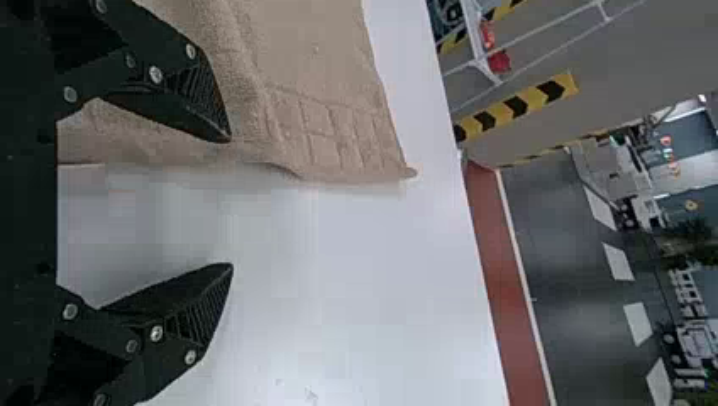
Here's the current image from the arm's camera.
Judging from the image, how far is pixel column 654, row 71 from the towel at column 314, row 100, in cm?
223.9
which one closer to camera, pixel column 539, row 119 or the towel at column 314, row 100?
towel at column 314, row 100
Work out how far pixel column 73, row 276 is from the camera's viewpoint. Give it in cm.
14.8
